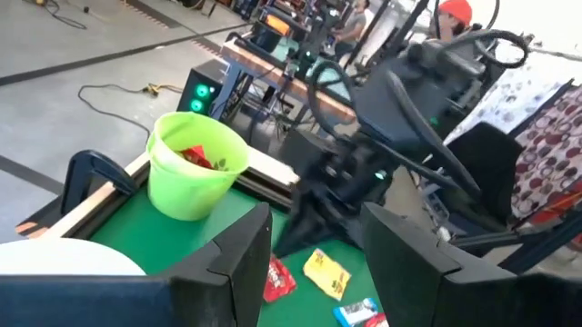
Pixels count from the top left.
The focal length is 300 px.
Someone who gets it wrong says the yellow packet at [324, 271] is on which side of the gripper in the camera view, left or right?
left

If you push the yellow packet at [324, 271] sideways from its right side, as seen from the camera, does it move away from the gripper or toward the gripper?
toward the gripper

